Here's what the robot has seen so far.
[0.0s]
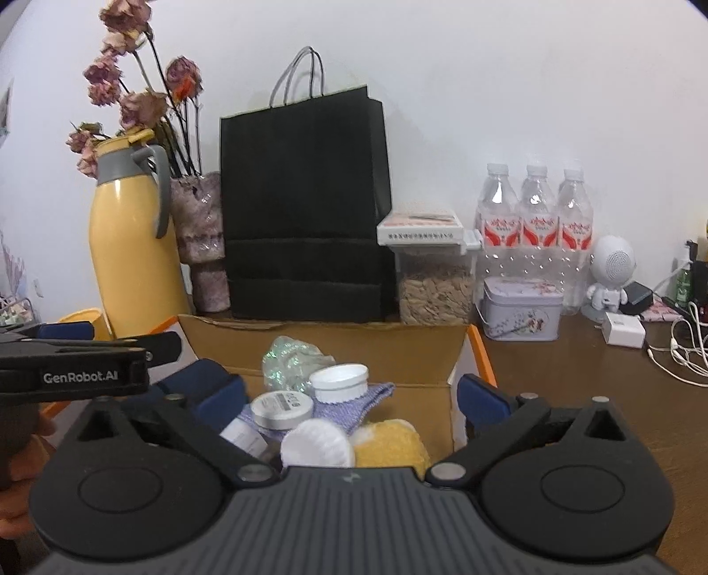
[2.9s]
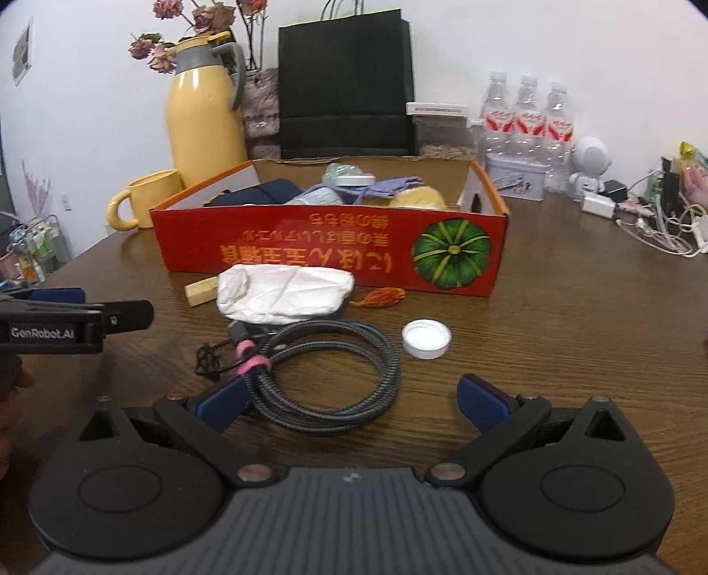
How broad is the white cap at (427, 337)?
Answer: roughly 0.032 metres
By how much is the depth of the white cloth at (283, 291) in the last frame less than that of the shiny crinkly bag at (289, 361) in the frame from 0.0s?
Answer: 0.055 metres
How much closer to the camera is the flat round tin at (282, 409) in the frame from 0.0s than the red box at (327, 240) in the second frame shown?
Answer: 0.058 metres
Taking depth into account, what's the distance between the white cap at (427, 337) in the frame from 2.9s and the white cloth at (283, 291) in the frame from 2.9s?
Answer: roughly 0.104 metres
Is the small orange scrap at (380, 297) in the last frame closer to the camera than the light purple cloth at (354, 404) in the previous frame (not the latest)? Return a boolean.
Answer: false
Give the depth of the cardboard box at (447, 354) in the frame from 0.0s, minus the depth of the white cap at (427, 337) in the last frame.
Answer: 0.097 metres
